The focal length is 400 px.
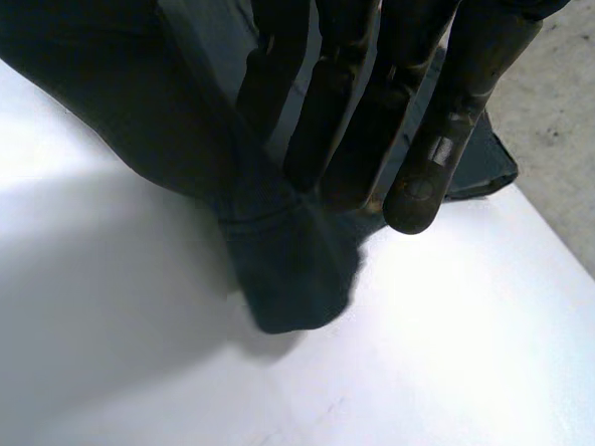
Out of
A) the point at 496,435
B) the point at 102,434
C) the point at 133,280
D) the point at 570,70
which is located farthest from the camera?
the point at 570,70

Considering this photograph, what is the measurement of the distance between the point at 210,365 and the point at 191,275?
3.5 centimetres

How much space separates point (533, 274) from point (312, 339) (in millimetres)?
322

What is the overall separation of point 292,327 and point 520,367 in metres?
0.195

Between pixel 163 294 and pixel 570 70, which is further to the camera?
pixel 570 70

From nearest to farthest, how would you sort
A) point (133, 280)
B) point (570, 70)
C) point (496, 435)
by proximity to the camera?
point (133, 280) < point (496, 435) < point (570, 70)

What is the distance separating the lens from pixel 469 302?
277 millimetres

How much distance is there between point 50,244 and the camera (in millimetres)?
127

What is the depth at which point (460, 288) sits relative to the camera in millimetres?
281

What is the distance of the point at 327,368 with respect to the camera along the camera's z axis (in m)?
0.164

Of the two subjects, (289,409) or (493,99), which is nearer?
(289,409)

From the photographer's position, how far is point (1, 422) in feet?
0.312

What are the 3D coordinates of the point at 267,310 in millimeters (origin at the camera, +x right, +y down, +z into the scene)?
(-12, 36, 162)

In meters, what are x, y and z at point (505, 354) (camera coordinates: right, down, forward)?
(0.139, 0.088, 0.268)

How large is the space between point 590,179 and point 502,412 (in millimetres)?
423

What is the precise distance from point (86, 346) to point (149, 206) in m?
0.061

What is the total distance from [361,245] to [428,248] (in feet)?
0.261

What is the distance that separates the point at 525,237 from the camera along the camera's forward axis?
0.449 m

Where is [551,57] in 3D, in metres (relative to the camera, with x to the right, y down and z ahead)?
(0.328, -0.214, 0.514)

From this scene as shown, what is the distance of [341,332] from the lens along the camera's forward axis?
0.595 ft

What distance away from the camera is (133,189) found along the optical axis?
0.519ft

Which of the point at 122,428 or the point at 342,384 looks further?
the point at 342,384

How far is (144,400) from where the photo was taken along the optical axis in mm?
116
